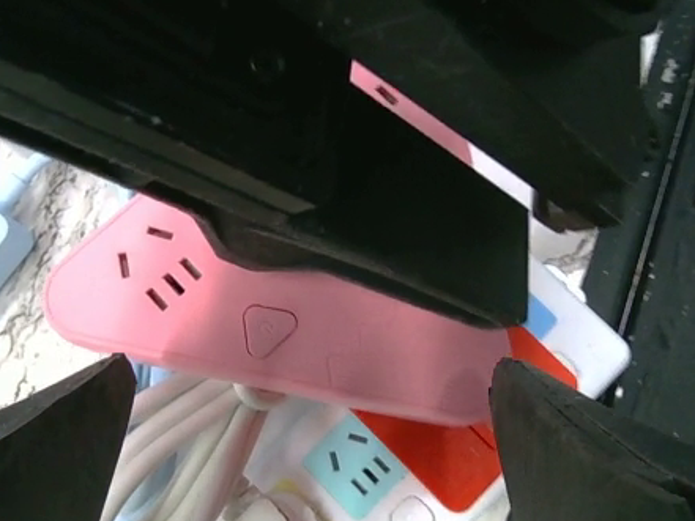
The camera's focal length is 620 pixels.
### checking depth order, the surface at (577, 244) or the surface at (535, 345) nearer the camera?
Of the surface at (577, 244) and the surface at (535, 345), the one in front from the camera's view is the surface at (535, 345).

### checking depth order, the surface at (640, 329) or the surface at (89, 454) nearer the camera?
Of the surface at (640, 329) and the surface at (89, 454), the one in front from the camera's view is the surface at (89, 454).

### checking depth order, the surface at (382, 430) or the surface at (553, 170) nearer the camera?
Of the surface at (382, 430) and the surface at (553, 170), the one in front from the camera's view is the surface at (553, 170).

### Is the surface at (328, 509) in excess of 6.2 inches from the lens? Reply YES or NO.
YES

